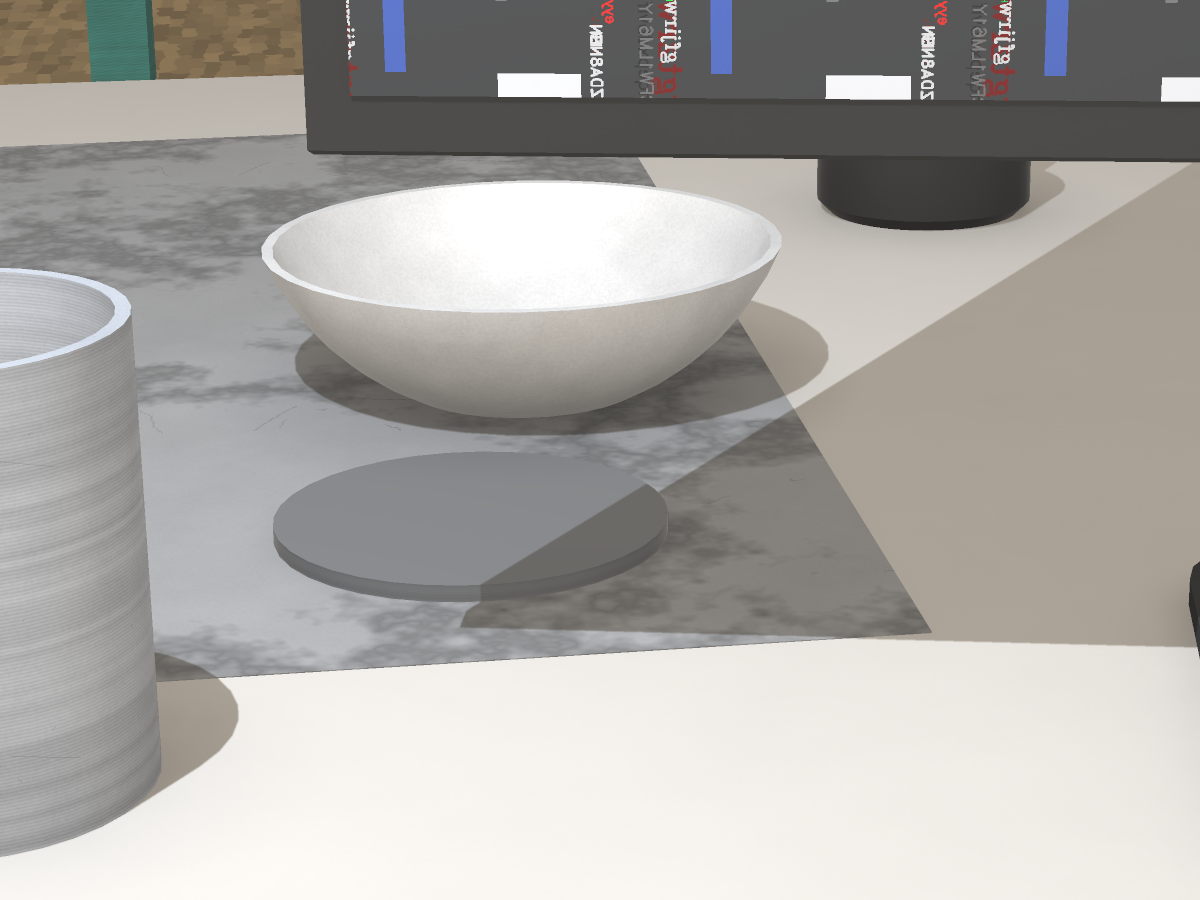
camera range gap the bowl at column 522, row 270 over the coaster at column 470, row 526: 0.168 metres
camera range gap point column 370, row 549 over point column 341, row 856: 0.142 metres
camera range gap point column 566, row 161 over point column 578, row 190: 0.203 metres
camera range gap point column 429, row 158 over point column 220, row 339: 0.217 metres
point column 304, row 60 camera distance: 0.584 metres
